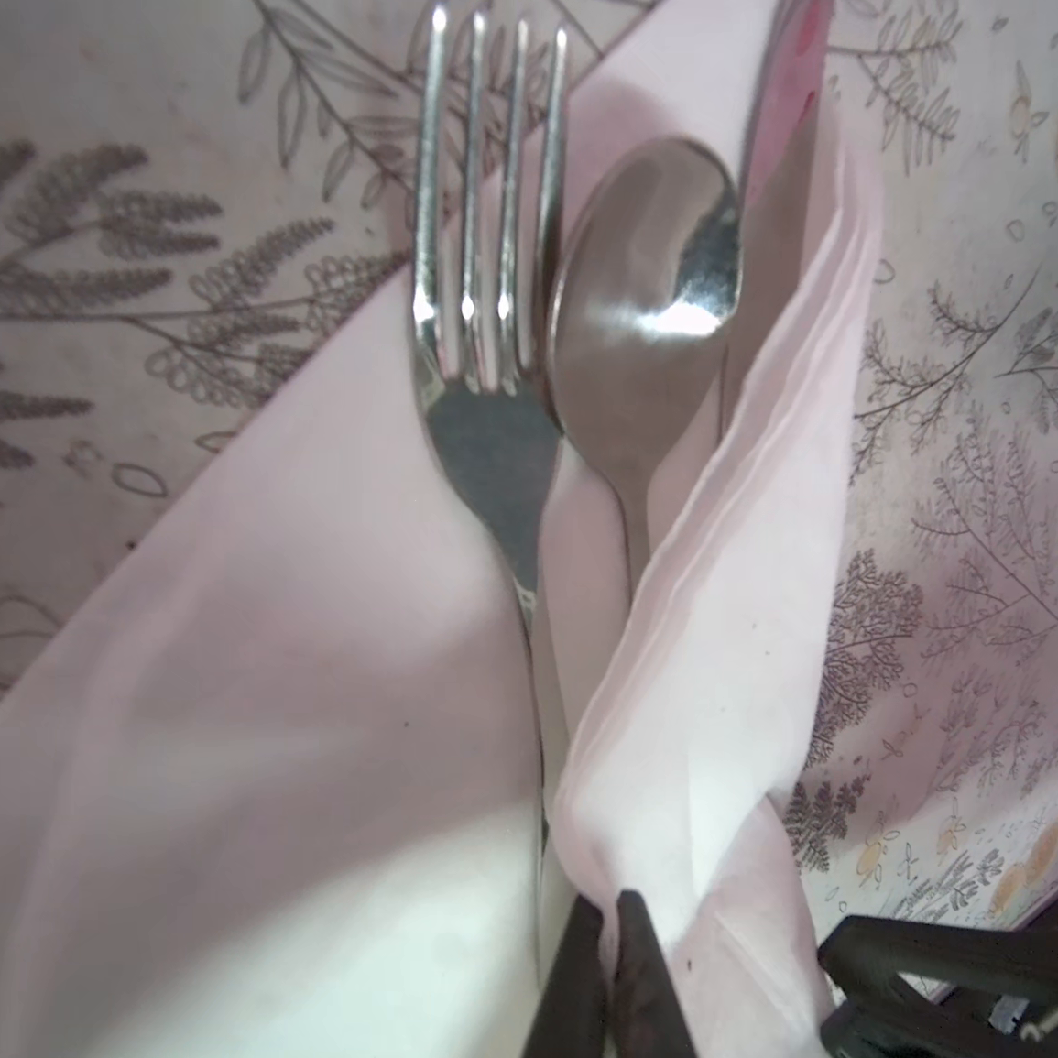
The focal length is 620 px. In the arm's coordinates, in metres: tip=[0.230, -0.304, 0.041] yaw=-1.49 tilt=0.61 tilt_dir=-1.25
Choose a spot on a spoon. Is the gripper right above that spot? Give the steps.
Spoon: pixel (641, 308)
Where the gripper would land: (512, 809)
Offset right in the image ≈ 0.023 m
Offset up in the image ≈ 0.084 m
Image right, in the arm's axes = (cos(yaw), sin(yaw)) = (cos(-1.49), sin(-1.49)) = (0.081, -0.997)
Image up, in the arm's axes = (-sin(yaw), cos(yaw)) = (0.997, 0.081)
Move = offset right · image right + offset up · image up = 0.023 · (0.081, -0.997) + 0.084 · (0.997, 0.081) = (0.086, -0.016) m
Goal = tip + move = (0.230, -0.304) + (0.086, -0.016) = (0.316, -0.320) m
Distance to move = √(0.086² + (-0.016)²) = 0.087 m
Lined up (within 0.02 m)? 0.087 ≥ 0.02, so no
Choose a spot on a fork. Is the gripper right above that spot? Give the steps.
Fork: pixel (494, 450)
Where the gripper would land: (512, 809)
Offset right in the image ≈ -0.001 m
Offset up in the image ≈ 0.065 m
Image right, in the arm's axes = (cos(yaw), sin(yaw)) = (cos(-1.49), sin(-1.49)) = (0.081, -0.997)
Image up, in the arm's axes = (-sin(yaw), cos(yaw)) = (0.997, 0.081)
Move = offset right · image right + offset up · image up = -0.001 · (0.081, -0.997) + 0.065 · (0.997, 0.081) = (0.065, 0.006) m
Goal = tip + move = (0.230, -0.304) + (0.065, 0.006) = (0.295, -0.298) m
Distance to move = √(0.065² + 0.006²) = 0.065 m
Lined up (within 0.02 m)? 0.065 ≥ 0.02, so no
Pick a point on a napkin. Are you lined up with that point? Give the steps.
Napkin: pixel (234, 755)
Where the gripper would land: (512, 809)
Offset right in the image ≈ -0.042 m
Offset up in the image ≈ 0.027 m
Image right, in the arm's axes = (cos(yaw), sin(yaw)) = (cos(-1.49), sin(-1.49)) = (0.081, -0.997)
Image up, in the arm's axes = (-sin(yaw), cos(yaw)) = (0.997, 0.081)
Move = offset right · image right + offset up · image up = -0.042 · (0.081, -0.997) + 0.027 · (0.997, 0.081) = (0.024, 0.044) m
Goal = tip + move = (0.230, -0.304) + (0.024, 0.044) = (0.254, -0.260) m
Distance to move = √(0.024² + 0.044²) = 0.050 m
Lined up (within 0.02 m)? 0.050 ≥ 0.02, so no
